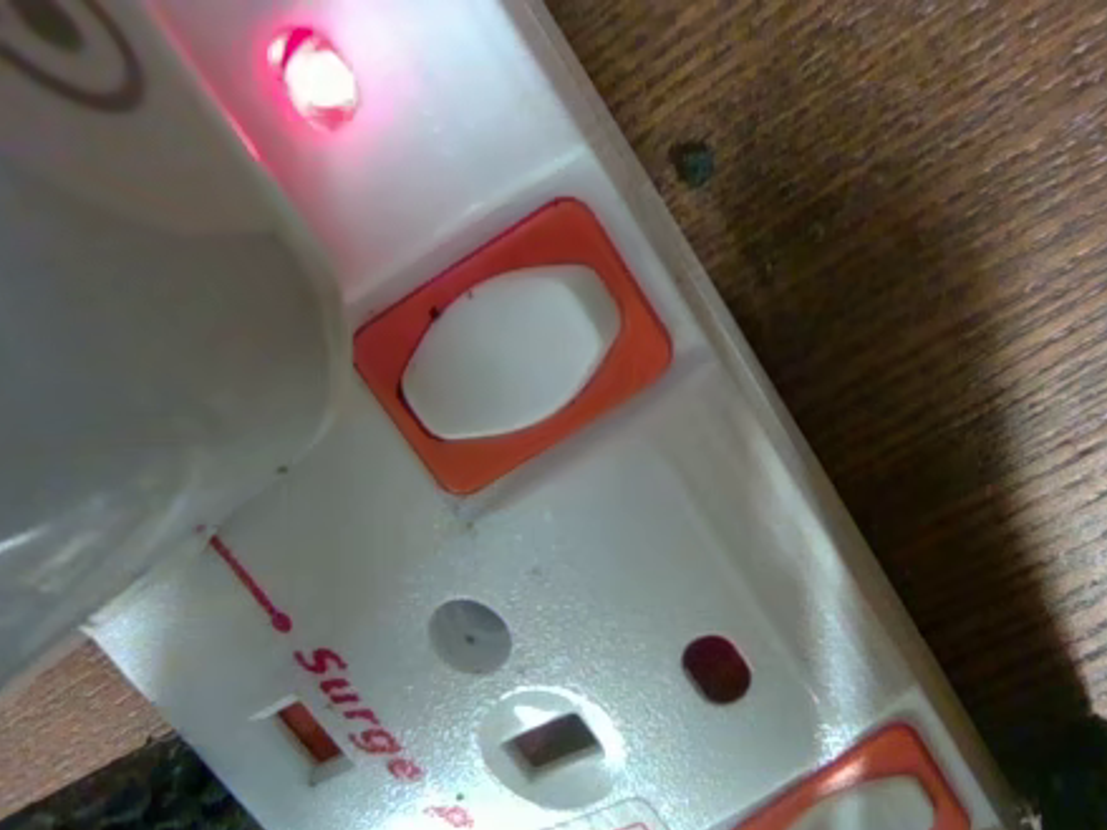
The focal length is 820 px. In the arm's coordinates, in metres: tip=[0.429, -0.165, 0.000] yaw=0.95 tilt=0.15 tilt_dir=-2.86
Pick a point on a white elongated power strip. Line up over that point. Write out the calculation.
White elongated power strip: pixel (533, 657)
Spot straight below the gripper: (666, 752)
Offset right in the picture ≈ -0.009 m
Offset up in the picture ≈ 0.025 m
Picture right, in the arm's axes = (cos(yaw), sin(yaw)) = (cos(0.95), sin(0.95)) = (0.582, 0.813)
Picture up, in the arm's axes = (-sin(yaw), cos(yaw)) = (-0.813, 0.582)
Move = offset right × picture right + offset up × picture up = -0.009 × (0.582, 0.813) + 0.025 × (-0.813, 0.582) = (-0.026, 0.007) m
New position = tip + move = (0.429, -0.165) + (-0.026, 0.007) = (0.403, -0.158) m
Distance to move = √((-0.026)² + 0.007²) = 0.027 m
Lined up before moving (within 0.02 m)? 0.027 ≥ 0.02, so no
